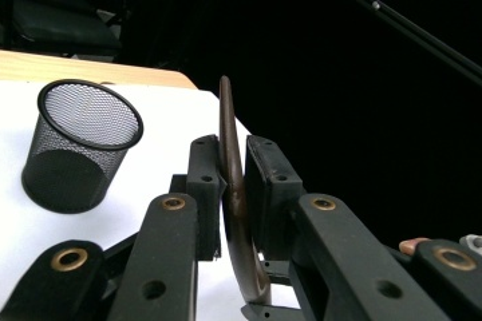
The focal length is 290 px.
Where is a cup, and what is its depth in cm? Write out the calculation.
Position in the image: (87, 130)
Opposite edges: (70, 213), (96, 85)
Span in pixels = √((96 − 70)² + (213 − 85)²) = 131 px
Real span ≈ 12.8 cm
Depth = focal length × real span ÷ span in pixels = 290 × 12.8 ÷ 131 = 28.3 cm
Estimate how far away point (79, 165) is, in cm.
24.3
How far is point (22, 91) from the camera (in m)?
0.362
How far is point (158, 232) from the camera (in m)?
0.063
